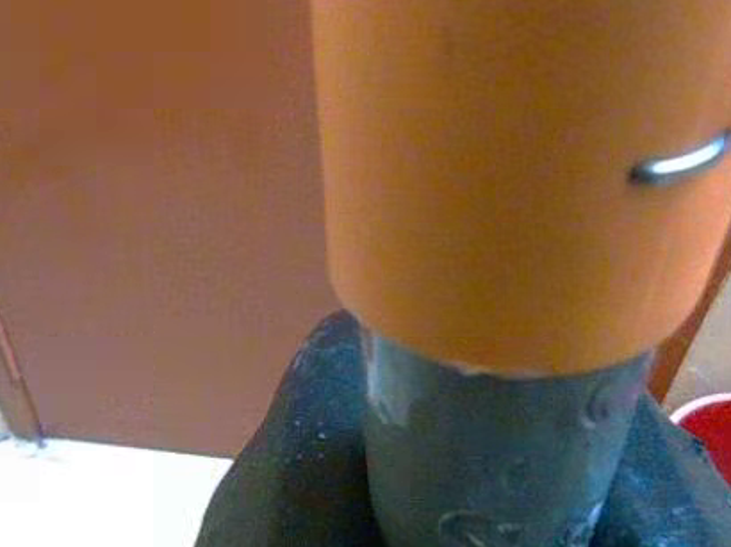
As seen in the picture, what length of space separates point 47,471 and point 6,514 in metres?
0.072

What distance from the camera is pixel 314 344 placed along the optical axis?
0.258 feet

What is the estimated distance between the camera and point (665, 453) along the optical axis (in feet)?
0.212

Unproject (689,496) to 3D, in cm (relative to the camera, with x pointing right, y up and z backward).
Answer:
(2.8, -1.9, -6.0)

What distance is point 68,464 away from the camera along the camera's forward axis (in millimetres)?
970

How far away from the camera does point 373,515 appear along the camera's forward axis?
0.206 ft

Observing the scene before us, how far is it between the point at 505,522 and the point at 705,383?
85.1 cm

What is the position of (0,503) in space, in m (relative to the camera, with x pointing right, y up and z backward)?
(-0.465, -0.294, -0.921)

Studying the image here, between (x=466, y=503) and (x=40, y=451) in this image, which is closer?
(x=466, y=503)

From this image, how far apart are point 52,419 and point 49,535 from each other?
15.8 cm

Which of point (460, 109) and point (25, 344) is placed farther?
point (25, 344)

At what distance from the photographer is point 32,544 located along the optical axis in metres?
0.881

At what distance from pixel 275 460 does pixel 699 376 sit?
0.844m

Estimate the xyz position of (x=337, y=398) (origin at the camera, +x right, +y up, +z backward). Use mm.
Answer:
(-3, -12, -69)

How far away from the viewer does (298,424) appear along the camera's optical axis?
0.067 meters

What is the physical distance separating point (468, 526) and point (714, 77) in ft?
0.122

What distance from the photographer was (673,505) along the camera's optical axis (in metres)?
0.060

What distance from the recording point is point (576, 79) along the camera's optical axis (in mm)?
45

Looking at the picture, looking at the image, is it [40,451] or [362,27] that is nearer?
[362,27]

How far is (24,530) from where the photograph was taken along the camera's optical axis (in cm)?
89.5
